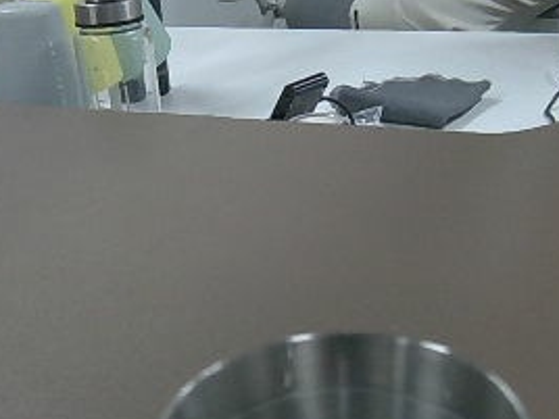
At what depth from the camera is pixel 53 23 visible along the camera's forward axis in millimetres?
753

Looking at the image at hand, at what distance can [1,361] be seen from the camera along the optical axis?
370 mm

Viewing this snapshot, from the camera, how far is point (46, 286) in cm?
42.9

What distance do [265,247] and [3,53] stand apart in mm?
392

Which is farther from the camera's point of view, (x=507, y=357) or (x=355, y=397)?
(x=507, y=357)

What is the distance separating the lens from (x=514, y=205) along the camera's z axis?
1.557ft

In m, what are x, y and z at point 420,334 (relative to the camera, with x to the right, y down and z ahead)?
(0.053, 0.047, 0.366)

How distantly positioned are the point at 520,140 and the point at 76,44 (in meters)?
0.355

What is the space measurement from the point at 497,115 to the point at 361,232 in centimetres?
51.8

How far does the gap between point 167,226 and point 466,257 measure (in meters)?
0.149

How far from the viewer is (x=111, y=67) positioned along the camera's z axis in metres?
0.725

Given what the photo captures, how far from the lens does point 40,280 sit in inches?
17.10

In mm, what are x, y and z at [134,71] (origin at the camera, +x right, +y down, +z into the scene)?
(-109, -103, 730)

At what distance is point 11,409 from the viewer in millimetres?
339

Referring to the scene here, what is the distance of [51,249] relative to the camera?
18.32 inches

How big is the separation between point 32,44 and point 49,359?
433 mm

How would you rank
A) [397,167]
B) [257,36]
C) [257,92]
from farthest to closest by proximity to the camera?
1. [257,36]
2. [257,92]
3. [397,167]

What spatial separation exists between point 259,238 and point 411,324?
109 mm

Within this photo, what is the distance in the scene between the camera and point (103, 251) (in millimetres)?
458

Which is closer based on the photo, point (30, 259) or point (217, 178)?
point (30, 259)

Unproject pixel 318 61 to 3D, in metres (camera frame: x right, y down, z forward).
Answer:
(0.046, -0.178, 1.182)

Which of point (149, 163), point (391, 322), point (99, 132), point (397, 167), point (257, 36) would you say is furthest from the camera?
point (257, 36)

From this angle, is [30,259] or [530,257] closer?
[530,257]
